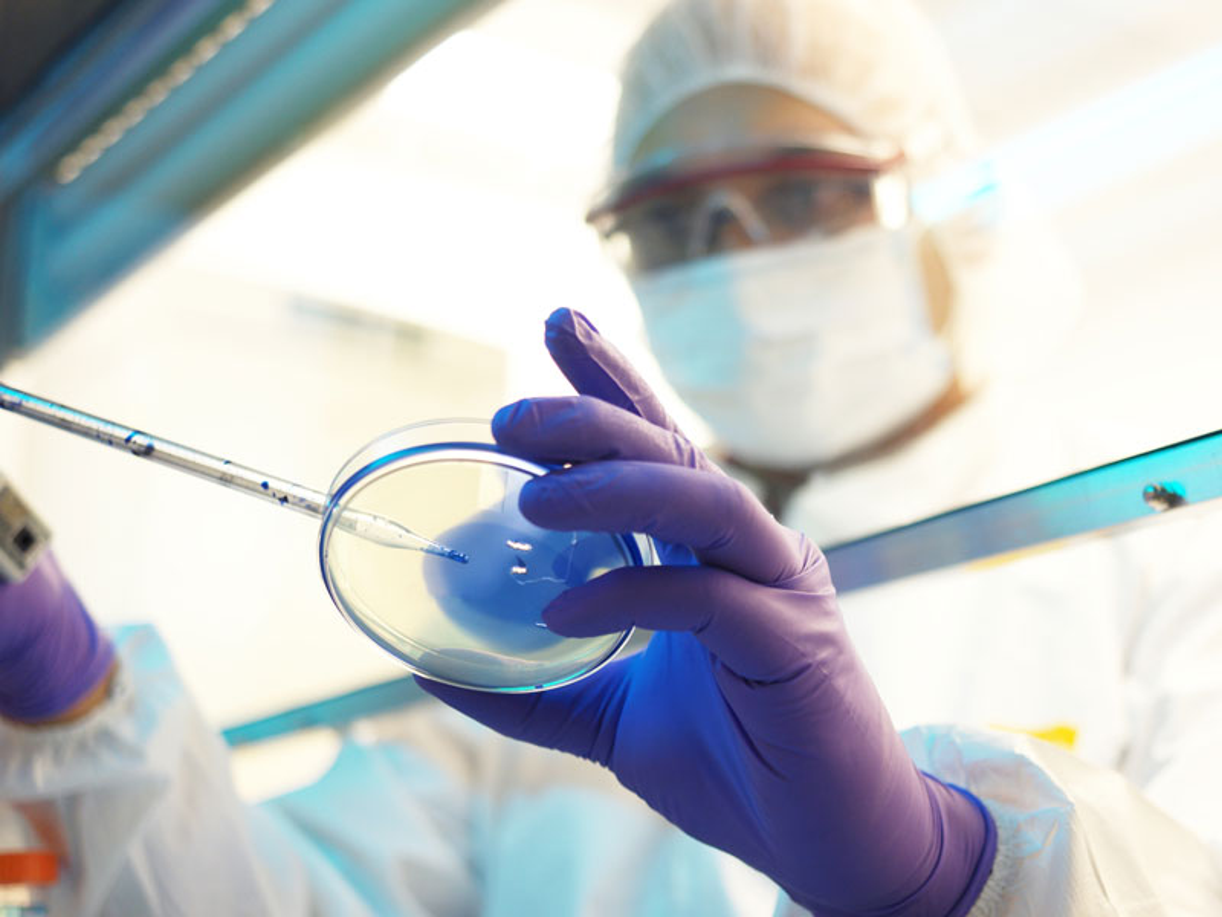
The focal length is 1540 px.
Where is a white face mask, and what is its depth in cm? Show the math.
Location: (798, 344)
Opposite edges: (651, 341), (947, 347)
Span in pixels = sqrt((947 - 651)^2 + (347 - 341)^2) = 296 px
Actual span ≈ 14.0 cm
Distance = focal length * actual span / span in pixels = 1540 * 14.0 / 296 = 72.8 cm
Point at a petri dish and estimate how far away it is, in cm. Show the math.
Location: (478, 589)
Opposite edges: (341, 469), (601, 665)
Span in pixels = sqrt((601 - 341)^2 + (665 - 469)^2) = 326 px
Actual span ≈ 9.0 cm
Distance = focal length * actual span / span in pixels = 1540 * 9.0 / 326 = 42.5 cm
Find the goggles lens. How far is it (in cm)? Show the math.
Location: (746, 207)
Opposite edges: (596, 225), (905, 188)
Span in pixels = sqrt((905 - 596)^2 + (225 - 188)^2) = 311 px
Actual span ≈ 14.5 cm
Distance = focal length * actual span / span in pixels = 1540 * 14.5 / 311 = 71.8 cm
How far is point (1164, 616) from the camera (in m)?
0.603
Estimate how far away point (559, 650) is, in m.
0.431
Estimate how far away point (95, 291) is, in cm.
78.8
